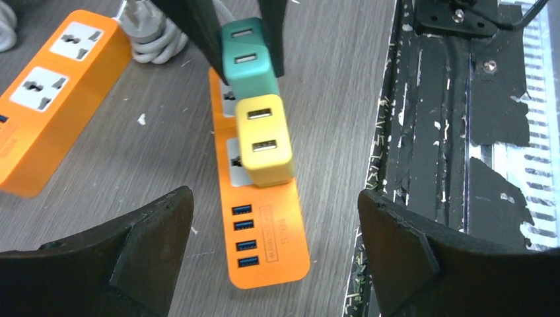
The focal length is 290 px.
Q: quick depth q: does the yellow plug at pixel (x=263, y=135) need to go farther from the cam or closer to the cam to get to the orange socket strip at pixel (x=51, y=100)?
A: farther
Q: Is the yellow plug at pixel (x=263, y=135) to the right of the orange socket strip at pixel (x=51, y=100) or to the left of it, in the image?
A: right
